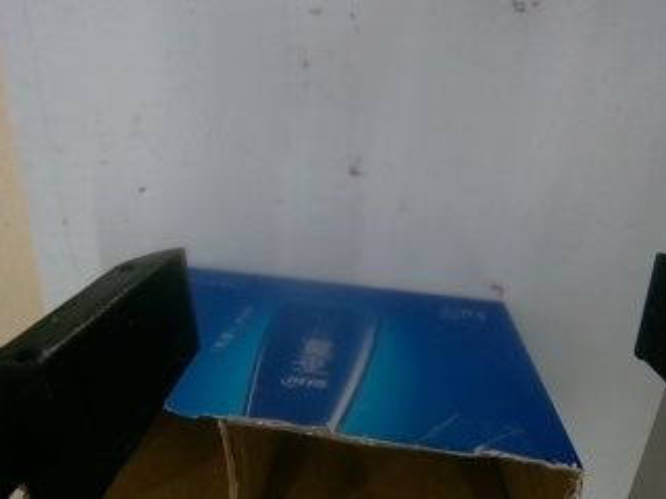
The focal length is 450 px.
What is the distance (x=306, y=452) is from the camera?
0.984ft

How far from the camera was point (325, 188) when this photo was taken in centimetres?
31.6

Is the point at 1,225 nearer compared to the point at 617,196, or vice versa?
the point at 617,196

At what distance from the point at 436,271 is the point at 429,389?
12.1 centimetres

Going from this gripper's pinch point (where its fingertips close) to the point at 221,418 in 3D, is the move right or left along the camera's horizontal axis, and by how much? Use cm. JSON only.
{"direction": "left", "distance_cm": 6.6}

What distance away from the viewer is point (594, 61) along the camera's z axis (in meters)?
0.267

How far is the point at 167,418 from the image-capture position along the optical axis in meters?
0.326

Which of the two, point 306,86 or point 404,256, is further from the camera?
point 404,256

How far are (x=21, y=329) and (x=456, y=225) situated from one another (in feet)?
1.199

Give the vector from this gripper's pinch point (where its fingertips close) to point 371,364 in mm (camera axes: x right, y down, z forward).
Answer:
(1, 54, 124)

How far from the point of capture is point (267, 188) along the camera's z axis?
0.322 metres

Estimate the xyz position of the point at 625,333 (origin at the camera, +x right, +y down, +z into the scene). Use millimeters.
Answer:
(219, 63, 320)

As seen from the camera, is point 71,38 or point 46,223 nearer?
point 71,38

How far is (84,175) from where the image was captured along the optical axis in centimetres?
33.8

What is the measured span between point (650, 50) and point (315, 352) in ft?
0.894

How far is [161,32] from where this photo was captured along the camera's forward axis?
29.9cm

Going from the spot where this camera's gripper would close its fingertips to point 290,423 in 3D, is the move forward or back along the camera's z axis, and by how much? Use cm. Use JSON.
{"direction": "forward", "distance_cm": 7.8}

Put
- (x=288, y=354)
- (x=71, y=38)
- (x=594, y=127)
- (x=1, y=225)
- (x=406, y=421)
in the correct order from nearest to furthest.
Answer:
(x=406, y=421)
(x=288, y=354)
(x=594, y=127)
(x=71, y=38)
(x=1, y=225)

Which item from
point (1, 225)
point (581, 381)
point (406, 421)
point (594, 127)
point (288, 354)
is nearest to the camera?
point (406, 421)

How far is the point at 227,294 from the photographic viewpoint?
30.8 cm

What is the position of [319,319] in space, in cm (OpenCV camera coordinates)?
(-0.8, 4.3, 28.1)

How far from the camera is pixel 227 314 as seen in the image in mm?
280

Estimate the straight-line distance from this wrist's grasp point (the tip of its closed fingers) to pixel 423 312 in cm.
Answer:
19.5

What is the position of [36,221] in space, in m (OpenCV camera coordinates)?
(-0.222, -0.021, 0.355)

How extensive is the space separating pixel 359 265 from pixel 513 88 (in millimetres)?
158

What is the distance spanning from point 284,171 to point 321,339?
0.124 m

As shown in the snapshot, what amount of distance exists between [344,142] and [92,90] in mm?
175
